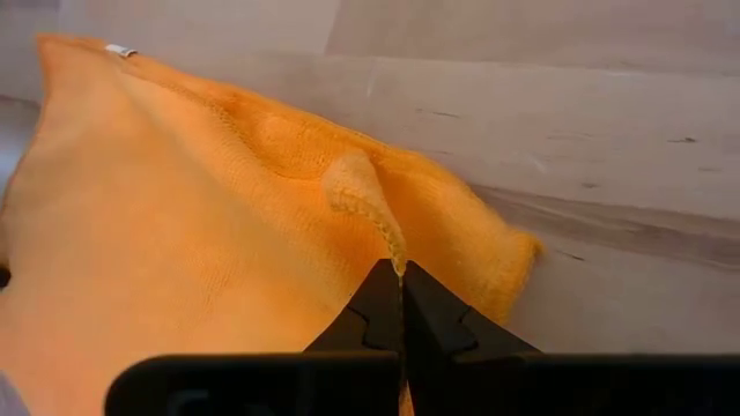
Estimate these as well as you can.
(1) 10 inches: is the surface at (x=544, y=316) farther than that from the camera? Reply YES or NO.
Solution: NO
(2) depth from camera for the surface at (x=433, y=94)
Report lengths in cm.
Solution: That's 14.4 centimeters.
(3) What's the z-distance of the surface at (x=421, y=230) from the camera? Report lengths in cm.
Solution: Estimated at 13.0 centimeters.
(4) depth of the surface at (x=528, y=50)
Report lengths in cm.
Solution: Looks like 13.2 centimeters.
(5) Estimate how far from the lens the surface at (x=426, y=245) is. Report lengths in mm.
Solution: The camera is 129 millimeters from the surface at (x=426, y=245).
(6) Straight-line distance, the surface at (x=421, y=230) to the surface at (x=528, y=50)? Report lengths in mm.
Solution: They're about 74 millimeters apart.
